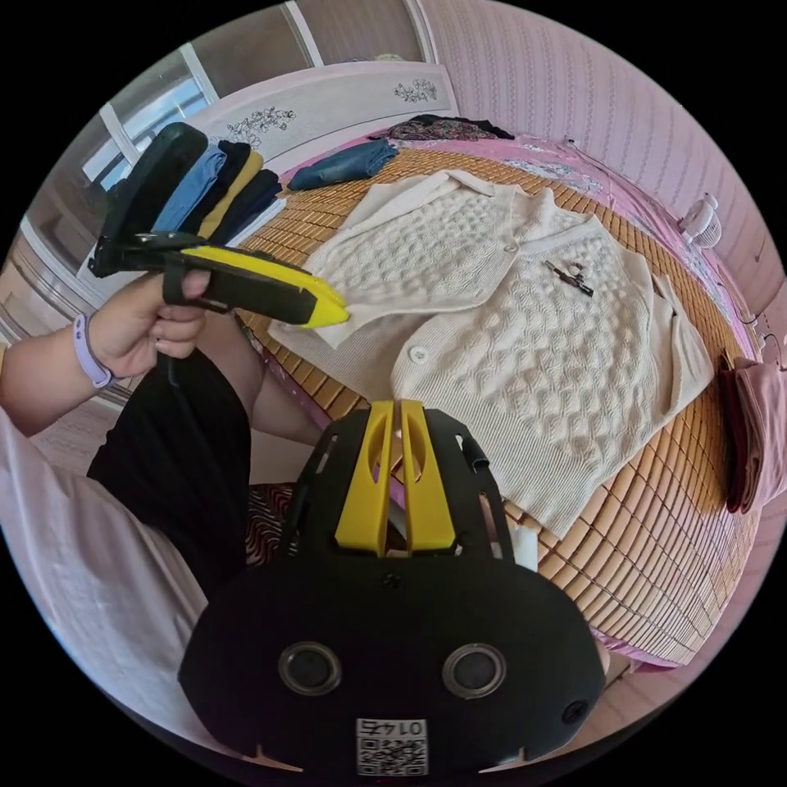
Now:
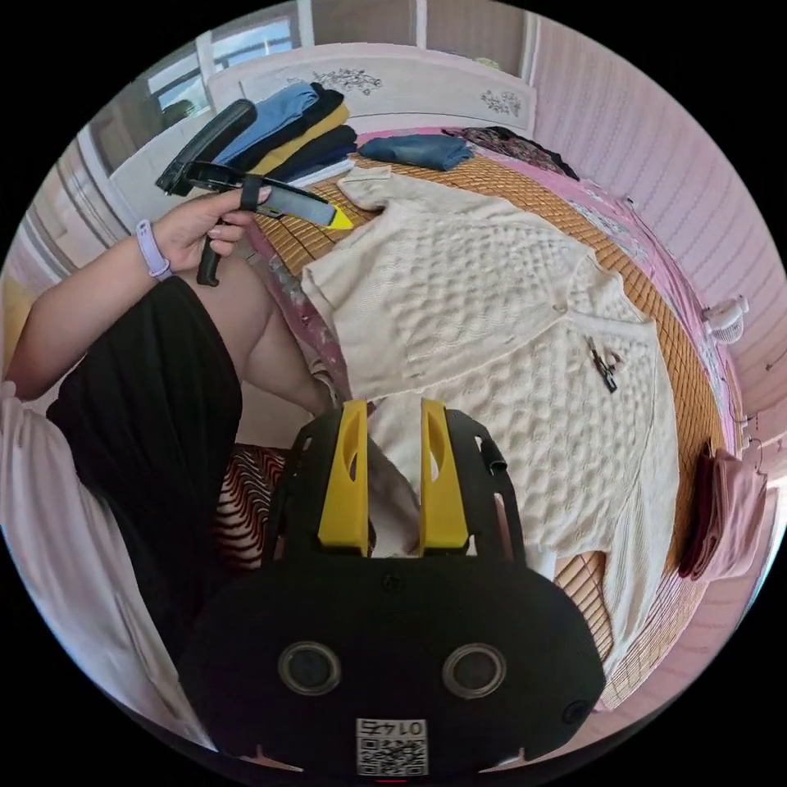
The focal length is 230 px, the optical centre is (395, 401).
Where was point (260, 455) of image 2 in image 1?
[265, 492]
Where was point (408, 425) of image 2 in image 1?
hidden
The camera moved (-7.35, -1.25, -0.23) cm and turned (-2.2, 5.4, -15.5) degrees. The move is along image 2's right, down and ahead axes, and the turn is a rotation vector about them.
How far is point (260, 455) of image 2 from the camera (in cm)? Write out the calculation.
Same point in image 1: (265, 492)
Lens distortion: too large to triangulate
Depth ~ 33.6 cm
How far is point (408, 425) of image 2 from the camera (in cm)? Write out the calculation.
Same point in image 1: hidden, so can't triangulate
Depth ~ 21.0 cm
